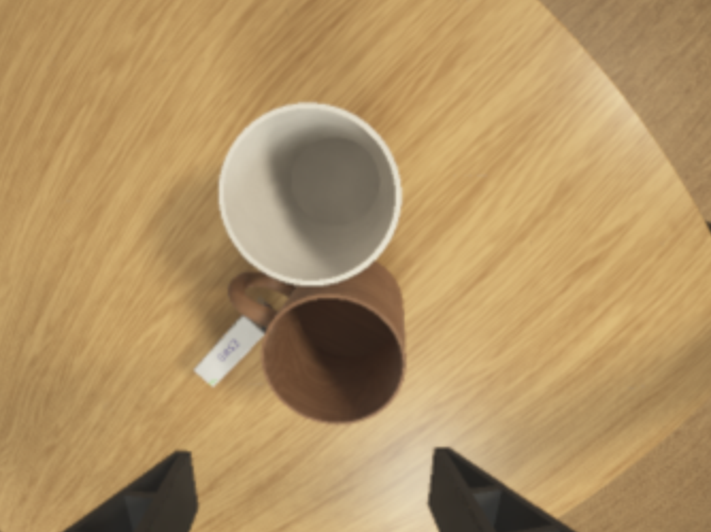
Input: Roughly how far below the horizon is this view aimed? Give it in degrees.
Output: 75 degrees.
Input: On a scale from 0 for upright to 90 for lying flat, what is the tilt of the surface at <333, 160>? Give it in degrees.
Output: 90 degrees.
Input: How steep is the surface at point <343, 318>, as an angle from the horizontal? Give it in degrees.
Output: 0 degrees.
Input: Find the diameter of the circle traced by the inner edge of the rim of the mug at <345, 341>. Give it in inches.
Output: 2.9 in.
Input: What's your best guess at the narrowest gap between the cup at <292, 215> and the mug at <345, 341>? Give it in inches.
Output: 0.4 in.
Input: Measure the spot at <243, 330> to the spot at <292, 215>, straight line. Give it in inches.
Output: 3.1 in.
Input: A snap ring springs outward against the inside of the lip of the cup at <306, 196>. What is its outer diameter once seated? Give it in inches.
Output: 2.9 in.
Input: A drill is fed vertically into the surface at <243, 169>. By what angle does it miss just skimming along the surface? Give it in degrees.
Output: 2 degrees.
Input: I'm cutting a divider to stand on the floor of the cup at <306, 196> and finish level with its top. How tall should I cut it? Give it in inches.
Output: 3.7 in.
